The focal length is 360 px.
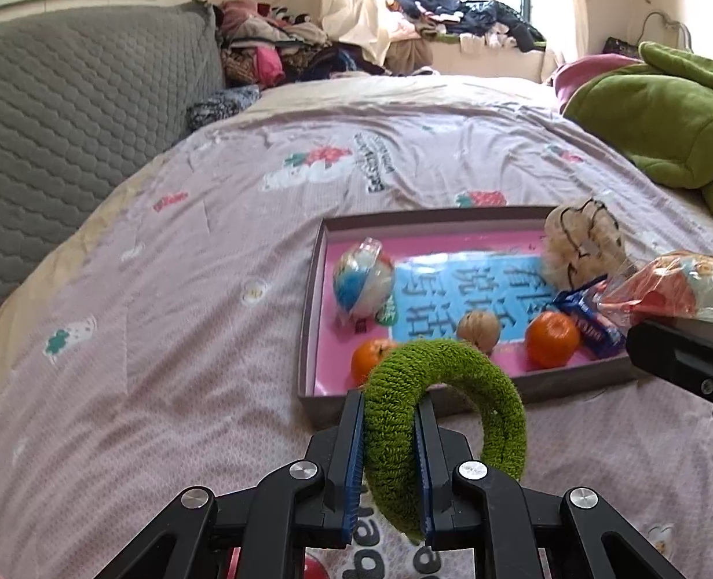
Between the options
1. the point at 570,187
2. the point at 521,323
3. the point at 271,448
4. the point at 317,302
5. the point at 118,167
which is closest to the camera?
the point at 271,448

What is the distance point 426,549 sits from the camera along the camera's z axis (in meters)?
0.150

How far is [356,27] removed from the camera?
187.8cm

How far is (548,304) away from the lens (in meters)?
0.284

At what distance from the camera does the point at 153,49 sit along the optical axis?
2.851ft

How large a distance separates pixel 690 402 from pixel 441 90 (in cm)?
122.8

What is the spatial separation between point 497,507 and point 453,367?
0.059 meters

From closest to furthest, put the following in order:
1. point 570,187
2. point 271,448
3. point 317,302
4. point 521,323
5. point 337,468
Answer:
point 337,468, point 271,448, point 521,323, point 317,302, point 570,187

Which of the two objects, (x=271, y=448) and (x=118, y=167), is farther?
(x=118, y=167)

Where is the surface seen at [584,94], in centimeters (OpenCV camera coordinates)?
(52.3, -48.0, 63.0)

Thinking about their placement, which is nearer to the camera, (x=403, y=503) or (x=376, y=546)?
(x=403, y=503)

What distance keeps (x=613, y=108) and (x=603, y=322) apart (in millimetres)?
684

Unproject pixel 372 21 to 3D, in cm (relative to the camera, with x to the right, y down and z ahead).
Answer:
(5.6, -182.2, 192.4)

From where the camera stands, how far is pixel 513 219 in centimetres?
37.5

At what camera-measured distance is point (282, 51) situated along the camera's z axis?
1.573 meters

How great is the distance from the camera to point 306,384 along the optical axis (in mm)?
227

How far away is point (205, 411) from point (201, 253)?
221 mm

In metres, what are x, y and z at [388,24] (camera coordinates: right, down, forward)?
(0.175, -1.911, 2.043)

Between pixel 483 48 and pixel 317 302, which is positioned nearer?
pixel 317 302

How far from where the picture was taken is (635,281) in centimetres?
10.7

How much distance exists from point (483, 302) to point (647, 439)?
179mm

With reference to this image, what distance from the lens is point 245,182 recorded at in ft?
1.773

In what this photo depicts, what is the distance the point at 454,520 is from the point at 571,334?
202 millimetres
